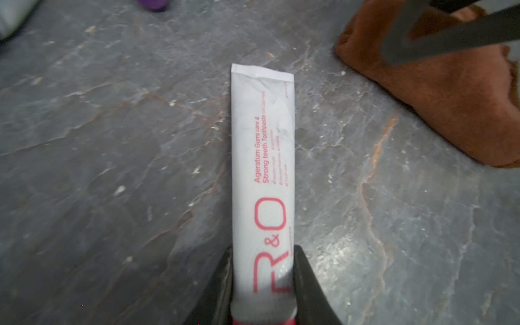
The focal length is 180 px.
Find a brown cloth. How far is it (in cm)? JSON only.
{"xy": [457, 87], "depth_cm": 12.8}
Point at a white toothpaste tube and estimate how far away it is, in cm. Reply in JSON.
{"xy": [262, 88], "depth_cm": 12.0}
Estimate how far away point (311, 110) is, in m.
0.140
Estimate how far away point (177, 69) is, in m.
0.130
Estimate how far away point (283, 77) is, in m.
0.132
